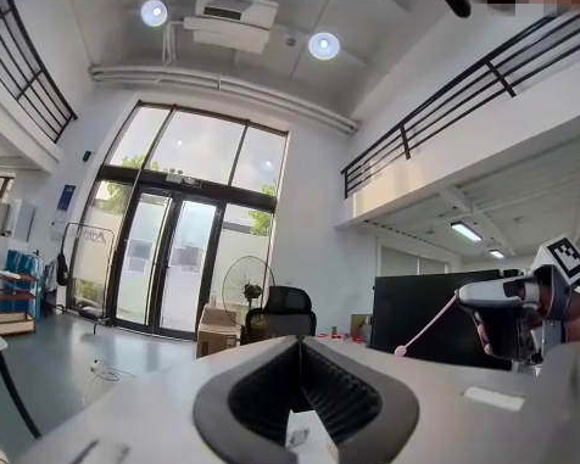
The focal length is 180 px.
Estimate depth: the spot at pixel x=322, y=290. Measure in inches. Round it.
126 in
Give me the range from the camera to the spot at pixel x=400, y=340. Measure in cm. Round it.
38 cm
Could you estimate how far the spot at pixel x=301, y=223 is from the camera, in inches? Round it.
133 in
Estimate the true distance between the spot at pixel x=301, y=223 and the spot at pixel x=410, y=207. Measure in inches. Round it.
78 in
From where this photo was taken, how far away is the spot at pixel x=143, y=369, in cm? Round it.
134 cm
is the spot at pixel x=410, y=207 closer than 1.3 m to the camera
No
